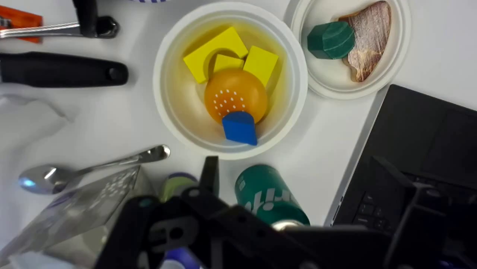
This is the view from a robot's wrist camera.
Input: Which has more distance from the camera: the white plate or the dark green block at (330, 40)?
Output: The white plate.
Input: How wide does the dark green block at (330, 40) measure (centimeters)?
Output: 5.1 centimeters.
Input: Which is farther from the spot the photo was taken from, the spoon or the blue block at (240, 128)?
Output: The spoon.
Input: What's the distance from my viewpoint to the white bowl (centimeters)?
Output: 27.6 centimeters.
